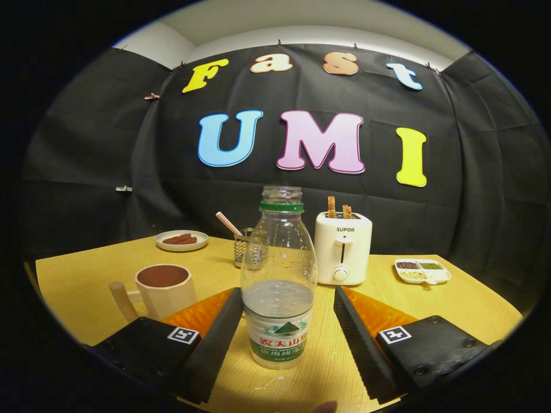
Prompt: How far back from the lens is the white divided dish at (423, 271)? Measure in metres. Format: JSON
Response: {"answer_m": 0.337}

Prompt: Camera distance of the point at (254, 127)? Measure in metres. Format: JSON
Response: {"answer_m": 0.738}

Prompt: Can you measure the striped stick at (228, 223) to the white divided dish at (423, 271)? Measure in metres. Format: JSON
Response: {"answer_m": 0.515}

Prompt: Looking at this photo, what's the depth of the bottle at (279, 281)? Measure in metres. Format: JSON
Response: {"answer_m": 0.118}

Prompt: Estimate the distance between the camera and the small white plate at (181, 245). Measure in metres. Format: JSON
Response: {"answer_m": 0.535}

Prompt: The cream cup at (165, 290) — depth? Measure in metres. Format: JSON
Response: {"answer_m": 0.157}

Prompt: Is the separation between the white toaster at (342, 248) and the camera under 0.19 m? Format: JSON
Response: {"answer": false}

Prompt: I want to know how far the striped stick at (228, 223) is from the camera. Measure in metres. Format: JSON
Response: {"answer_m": 0.449}

